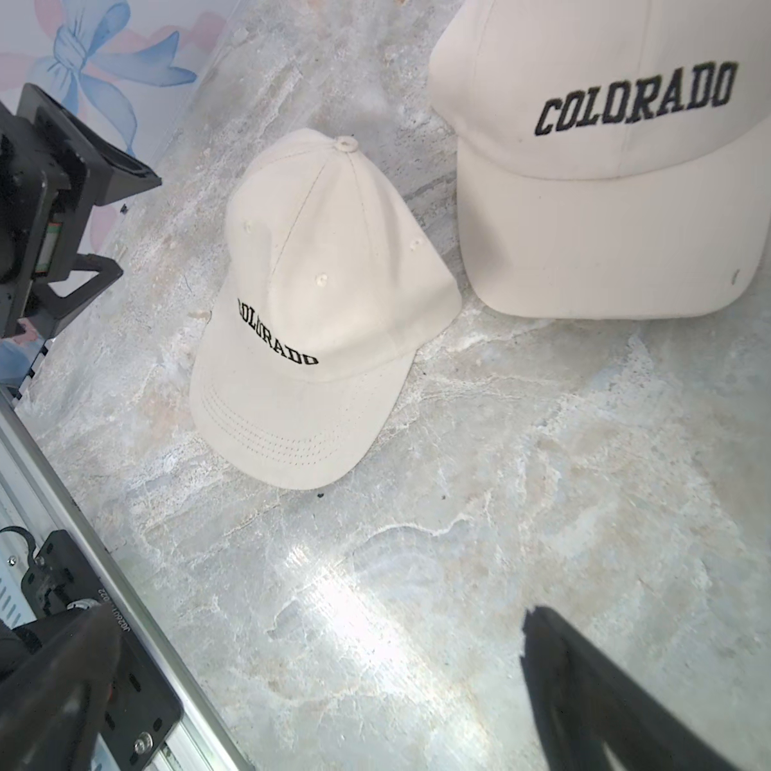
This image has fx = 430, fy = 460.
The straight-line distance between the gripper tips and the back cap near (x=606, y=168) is 0.27 metres.
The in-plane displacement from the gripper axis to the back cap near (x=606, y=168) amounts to 0.16 metres to the right and 0.08 metres up.
